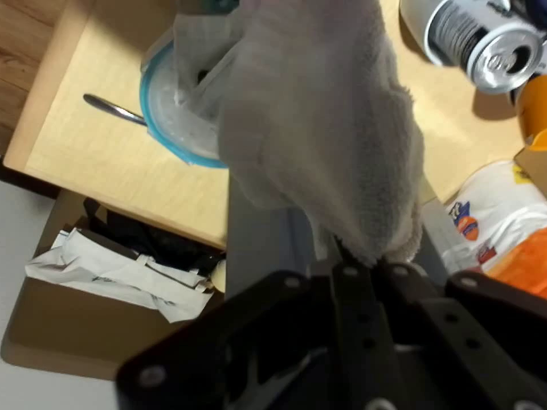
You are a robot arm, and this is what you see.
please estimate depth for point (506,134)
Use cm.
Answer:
Approx. 60 centimeters
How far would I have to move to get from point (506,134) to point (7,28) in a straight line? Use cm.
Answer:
Approx. 136 centimeters
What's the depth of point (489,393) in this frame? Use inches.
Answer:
Approx. 3 inches
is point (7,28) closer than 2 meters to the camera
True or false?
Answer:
True
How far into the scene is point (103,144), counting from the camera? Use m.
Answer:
Approx. 0.54 meters
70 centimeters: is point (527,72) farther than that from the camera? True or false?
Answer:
False
